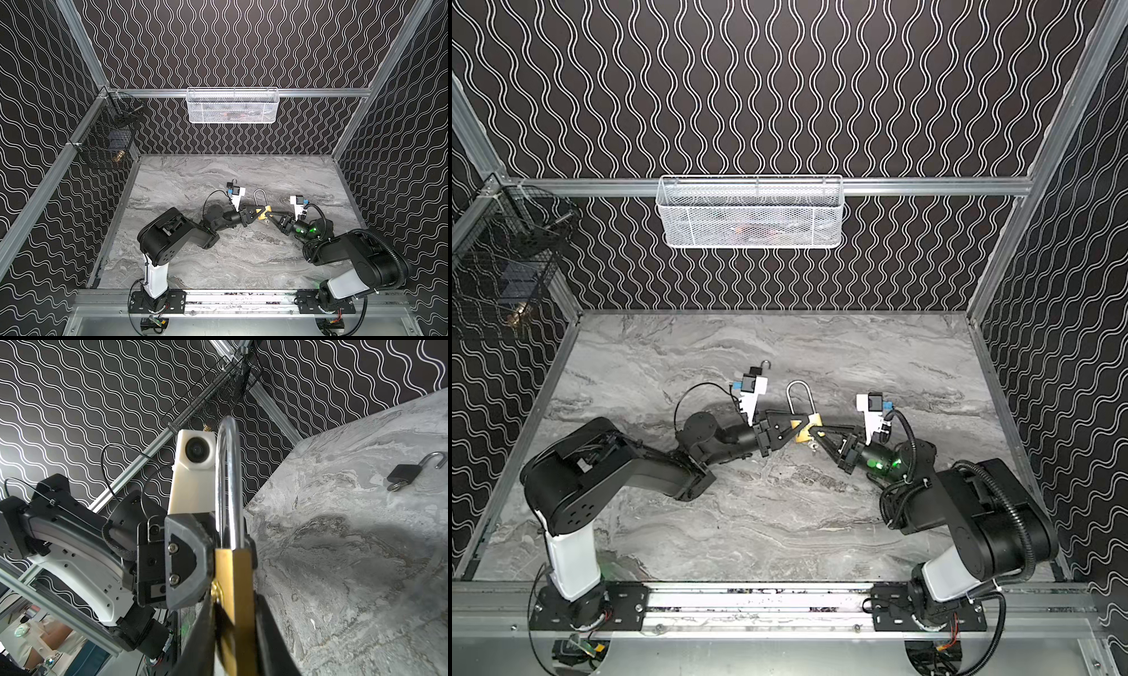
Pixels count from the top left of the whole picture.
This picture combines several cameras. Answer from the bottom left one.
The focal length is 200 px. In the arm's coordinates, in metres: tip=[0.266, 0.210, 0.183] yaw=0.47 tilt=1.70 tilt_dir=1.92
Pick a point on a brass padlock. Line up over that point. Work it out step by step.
Brass padlock: pixel (233, 567)
Where the gripper would land: (232, 606)
Offset right in the picture ≈ 0.020 m
Offset up in the picture ≈ -0.014 m, after correcting for the viewing angle (in raw pixels, the point is above the landing spot)
Picture right, in the arm's axes = (cos(yaw), sin(yaw)) = (cos(0.47), sin(0.47)) = (0.892, 0.453)
Picture up, in the arm's axes = (-sin(yaw), cos(yaw)) = (-0.453, 0.892)
Move = offset right · picture right + offset up · picture up = 0.020 · (0.892, 0.453) + (-0.014) · (-0.453, 0.892) = (0.024, -0.003) m
New position = tip + move = (0.266, 0.210) + (0.024, -0.003) = (0.290, 0.207) m
Length of the move = √(0.024² + (-0.003)²) = 0.024 m
Already lined up (within 0.02 m)? 0.024 ≥ 0.02, so no
